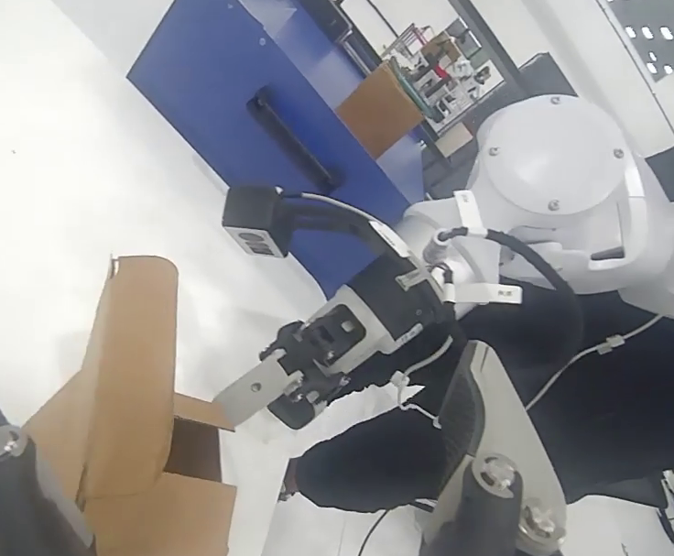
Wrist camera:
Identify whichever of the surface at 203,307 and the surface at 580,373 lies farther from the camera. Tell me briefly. I'd go with the surface at 580,373.
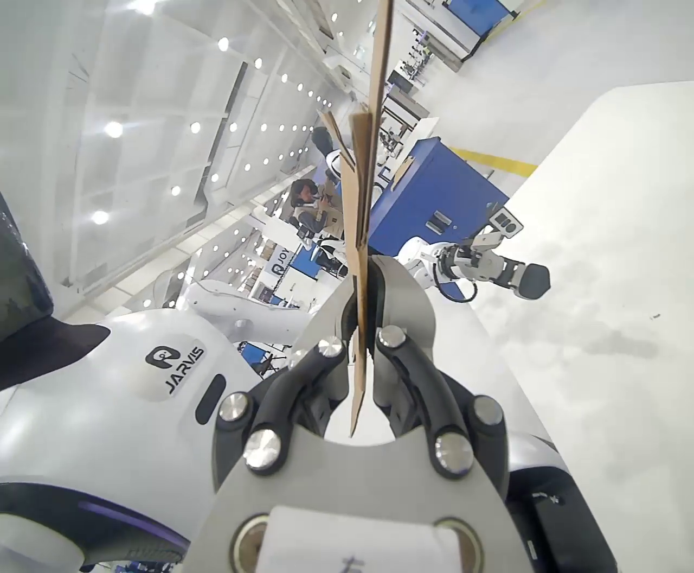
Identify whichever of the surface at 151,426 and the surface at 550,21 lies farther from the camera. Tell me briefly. I'd go with the surface at 550,21.
